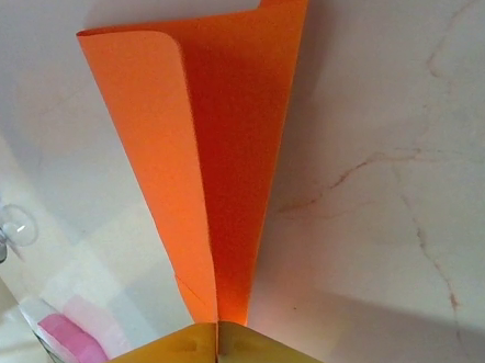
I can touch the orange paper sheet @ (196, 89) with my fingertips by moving 4 millimetres left, 55 millimetres up and 2 millimetres forward.
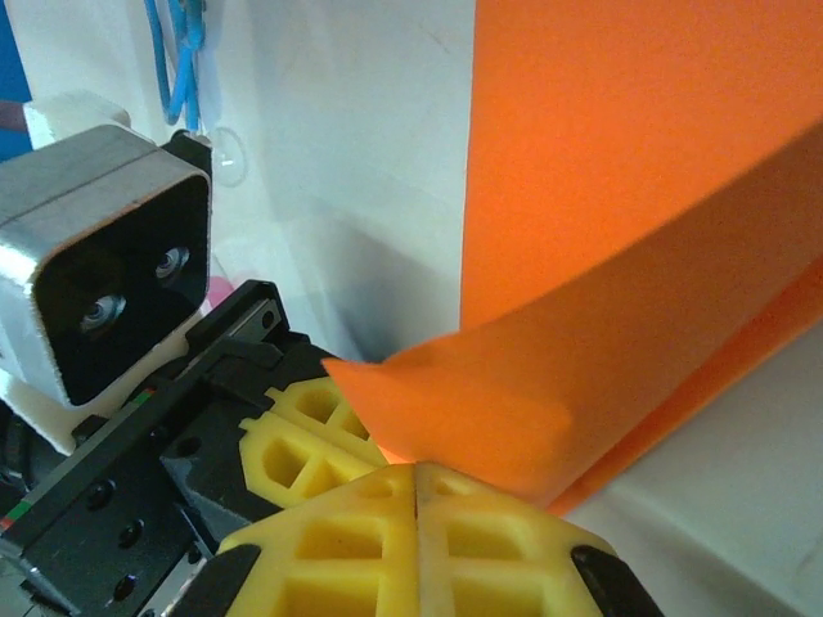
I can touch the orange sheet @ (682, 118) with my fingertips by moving 34 millimetres right, 65 millimetres up and 1 millimetre forward.
